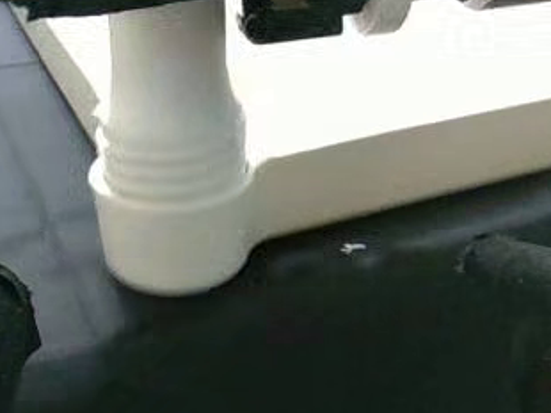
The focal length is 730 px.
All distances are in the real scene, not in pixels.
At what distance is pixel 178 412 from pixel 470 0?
0.549ft

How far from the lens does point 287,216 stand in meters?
0.290

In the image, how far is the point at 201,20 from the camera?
0.719 feet

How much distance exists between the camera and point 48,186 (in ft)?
1.106

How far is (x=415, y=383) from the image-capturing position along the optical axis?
0.978ft

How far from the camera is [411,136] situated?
296mm

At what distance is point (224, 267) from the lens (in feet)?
0.880

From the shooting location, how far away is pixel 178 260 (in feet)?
0.848

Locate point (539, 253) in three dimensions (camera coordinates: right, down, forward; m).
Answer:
(0.034, 0.006, 0.097)

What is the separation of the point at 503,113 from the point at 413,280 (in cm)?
8.3

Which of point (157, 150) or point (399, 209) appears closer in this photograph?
point (157, 150)

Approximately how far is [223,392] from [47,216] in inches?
4.50

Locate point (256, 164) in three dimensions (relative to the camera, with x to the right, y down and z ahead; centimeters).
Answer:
(-0.7, -1.6, 27.3)

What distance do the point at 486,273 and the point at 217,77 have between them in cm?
15.2

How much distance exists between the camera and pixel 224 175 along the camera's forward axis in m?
0.255

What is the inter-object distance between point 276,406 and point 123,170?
10.6 cm

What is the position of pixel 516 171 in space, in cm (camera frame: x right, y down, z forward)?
(10.6, -1.6, 33.0)

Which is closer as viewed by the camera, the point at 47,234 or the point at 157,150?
the point at 157,150

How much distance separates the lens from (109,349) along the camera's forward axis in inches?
9.85

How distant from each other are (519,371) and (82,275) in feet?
0.695
